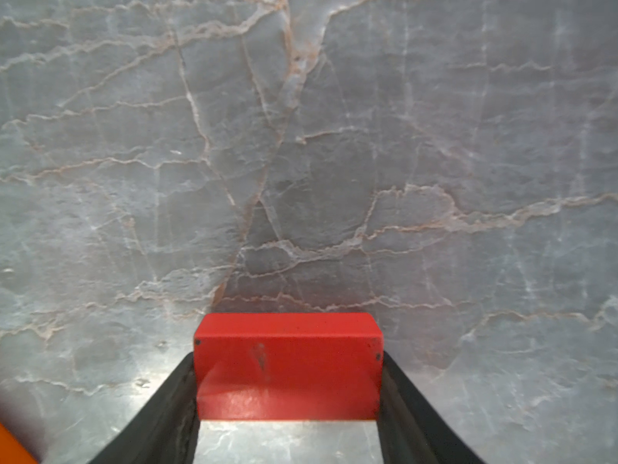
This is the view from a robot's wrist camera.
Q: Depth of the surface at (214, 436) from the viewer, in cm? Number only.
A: 10.6
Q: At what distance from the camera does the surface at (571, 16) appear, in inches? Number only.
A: 3.6
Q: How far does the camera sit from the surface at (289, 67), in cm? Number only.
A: 8.8
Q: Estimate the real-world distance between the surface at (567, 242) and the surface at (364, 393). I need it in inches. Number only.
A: 3.6
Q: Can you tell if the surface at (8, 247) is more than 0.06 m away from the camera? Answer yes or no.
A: yes
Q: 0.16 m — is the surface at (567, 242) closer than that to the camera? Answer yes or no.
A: yes
